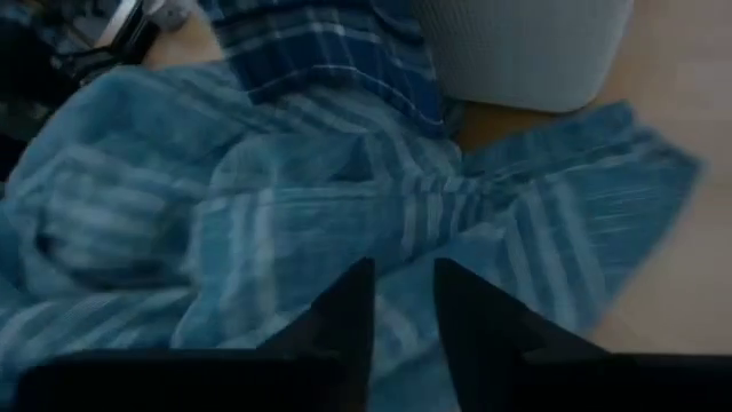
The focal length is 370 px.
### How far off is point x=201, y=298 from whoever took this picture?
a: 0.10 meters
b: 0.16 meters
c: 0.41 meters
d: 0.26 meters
b

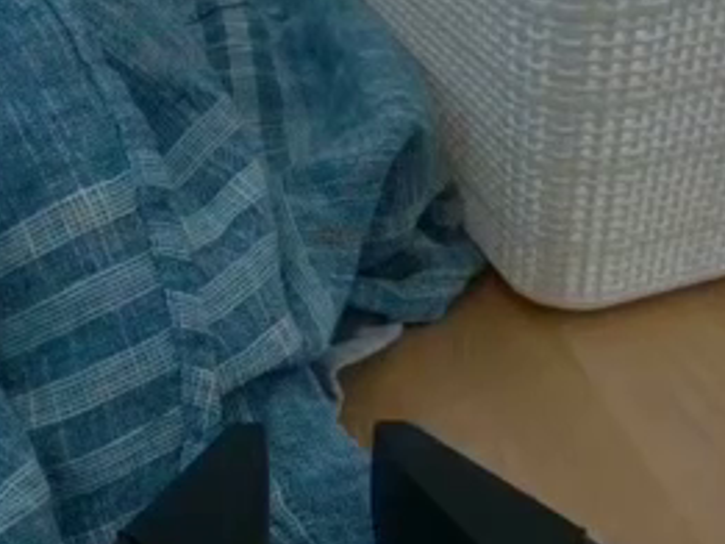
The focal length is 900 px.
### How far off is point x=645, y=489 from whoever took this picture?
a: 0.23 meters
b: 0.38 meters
a

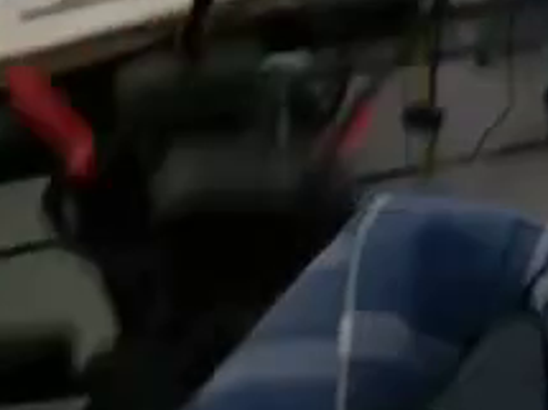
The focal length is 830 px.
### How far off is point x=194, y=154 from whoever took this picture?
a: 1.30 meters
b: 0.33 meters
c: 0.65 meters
b

